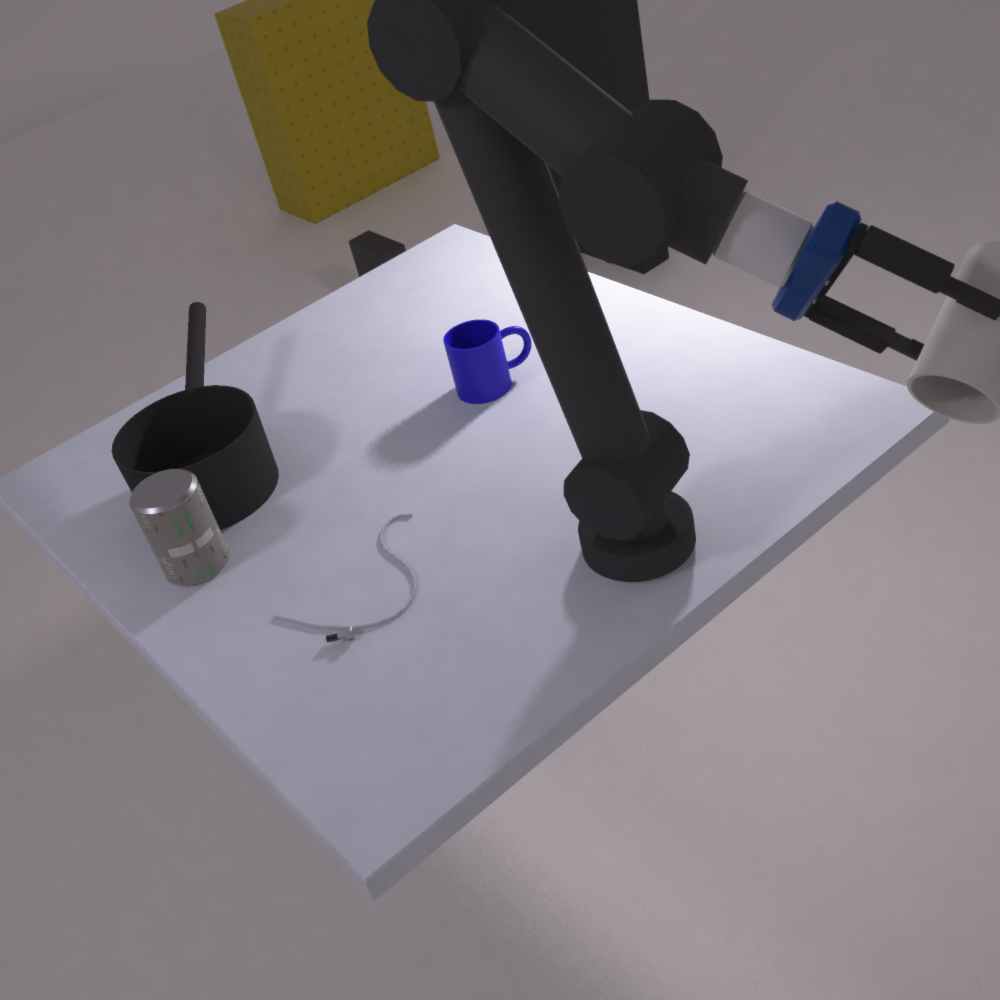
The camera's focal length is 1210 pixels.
The distance from the camera to the bolt at pixel 341,635 is 1.18 metres.
Along the camera's viewing axis, the point at 474,360 is 1.43 metres out.
Looking through the camera, the can at pixel 179,527 is about 1.26 metres away.
